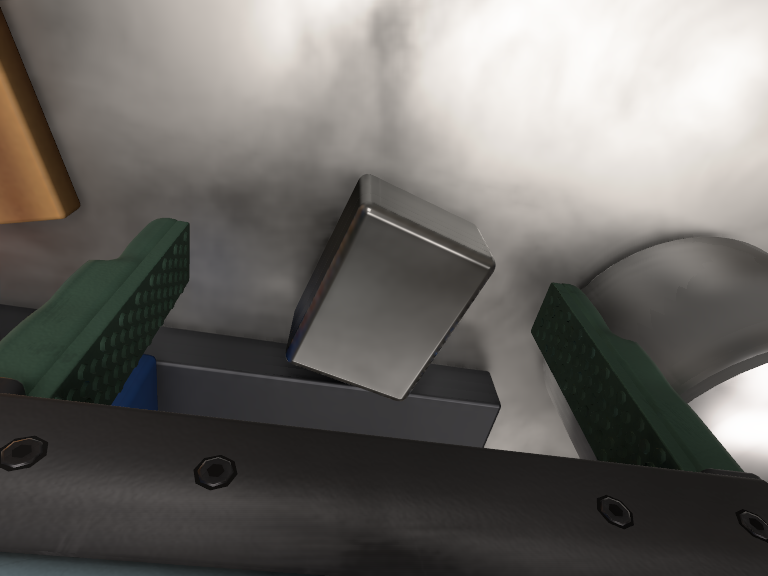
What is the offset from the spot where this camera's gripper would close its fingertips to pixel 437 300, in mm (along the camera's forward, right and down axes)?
(27, 23, 7)

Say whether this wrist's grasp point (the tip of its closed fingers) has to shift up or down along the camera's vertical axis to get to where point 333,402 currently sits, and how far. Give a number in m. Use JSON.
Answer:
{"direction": "down", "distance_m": 0.054}

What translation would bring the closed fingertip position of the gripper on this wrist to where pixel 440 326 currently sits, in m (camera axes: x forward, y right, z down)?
(0.033, 0.025, 0.017)

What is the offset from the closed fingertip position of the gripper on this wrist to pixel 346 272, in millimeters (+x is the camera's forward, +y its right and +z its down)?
(19, -10, -3)

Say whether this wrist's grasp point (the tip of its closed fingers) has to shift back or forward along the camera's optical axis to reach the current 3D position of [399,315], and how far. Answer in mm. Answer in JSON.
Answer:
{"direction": "forward", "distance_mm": 29}

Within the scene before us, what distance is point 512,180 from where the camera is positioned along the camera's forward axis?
7.76 inches

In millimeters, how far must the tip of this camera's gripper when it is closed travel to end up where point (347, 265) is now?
21

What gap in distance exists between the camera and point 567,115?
0.185m

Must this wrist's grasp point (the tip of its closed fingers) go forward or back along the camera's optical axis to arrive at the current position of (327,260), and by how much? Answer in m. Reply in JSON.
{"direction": "forward", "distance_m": 0.030}

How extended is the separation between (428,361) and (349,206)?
0.068m

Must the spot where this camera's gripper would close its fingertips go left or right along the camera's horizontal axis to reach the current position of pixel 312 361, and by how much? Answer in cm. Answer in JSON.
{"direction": "left", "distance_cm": 2.5}

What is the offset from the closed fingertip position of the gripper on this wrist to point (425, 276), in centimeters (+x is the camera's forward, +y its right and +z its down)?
(2.1, 1.8, -0.2)

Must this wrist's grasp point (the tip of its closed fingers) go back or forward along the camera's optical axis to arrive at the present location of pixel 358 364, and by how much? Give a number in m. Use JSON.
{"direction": "forward", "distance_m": 0.040}

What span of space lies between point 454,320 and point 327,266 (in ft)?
0.170

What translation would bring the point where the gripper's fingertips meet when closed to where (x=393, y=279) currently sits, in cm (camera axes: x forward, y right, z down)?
(2.2, 0.7, -0.1)

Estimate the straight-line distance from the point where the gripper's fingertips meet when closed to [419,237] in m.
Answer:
0.026

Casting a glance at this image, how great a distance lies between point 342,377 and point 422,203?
7.6cm

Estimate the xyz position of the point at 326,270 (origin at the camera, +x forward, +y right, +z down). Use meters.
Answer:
(0.176, -0.021, -0.006)

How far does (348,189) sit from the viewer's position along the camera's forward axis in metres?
0.196

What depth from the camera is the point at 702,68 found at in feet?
0.586
